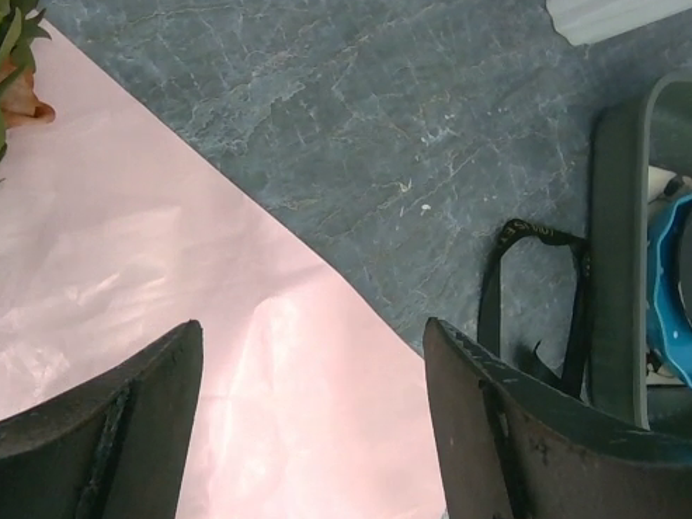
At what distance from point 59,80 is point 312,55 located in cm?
16.1

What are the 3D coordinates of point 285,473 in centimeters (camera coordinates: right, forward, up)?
(-4.0, 35.7, -14.0)

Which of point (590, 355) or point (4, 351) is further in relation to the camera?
point (590, 355)

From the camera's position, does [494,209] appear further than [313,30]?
Yes

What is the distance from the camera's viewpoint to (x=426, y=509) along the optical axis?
42.1 cm

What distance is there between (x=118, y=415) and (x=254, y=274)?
10.14 inches

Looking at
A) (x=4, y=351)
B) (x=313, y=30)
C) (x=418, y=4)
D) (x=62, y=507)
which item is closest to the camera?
(x=62, y=507)

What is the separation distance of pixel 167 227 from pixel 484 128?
0.902 feet

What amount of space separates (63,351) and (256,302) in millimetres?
113

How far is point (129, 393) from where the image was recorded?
0.306 ft

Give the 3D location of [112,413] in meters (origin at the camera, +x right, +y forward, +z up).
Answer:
(-0.037, 0.086, -0.025)

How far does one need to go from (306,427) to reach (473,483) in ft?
0.897

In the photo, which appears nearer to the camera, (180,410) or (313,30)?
(180,410)

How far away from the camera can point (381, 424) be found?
399 millimetres

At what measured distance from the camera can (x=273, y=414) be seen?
351 mm

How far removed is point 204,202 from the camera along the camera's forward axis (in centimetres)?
32.7

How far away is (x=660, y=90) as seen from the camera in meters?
0.483

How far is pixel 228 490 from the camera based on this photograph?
334mm

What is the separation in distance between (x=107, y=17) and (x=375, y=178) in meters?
0.199

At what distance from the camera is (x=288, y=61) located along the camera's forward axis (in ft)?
1.183

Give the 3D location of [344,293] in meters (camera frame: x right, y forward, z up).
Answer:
(-0.001, 0.379, -0.024)

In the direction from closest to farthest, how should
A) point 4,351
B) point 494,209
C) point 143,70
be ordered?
point 4,351
point 143,70
point 494,209

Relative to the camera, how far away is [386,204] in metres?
0.404
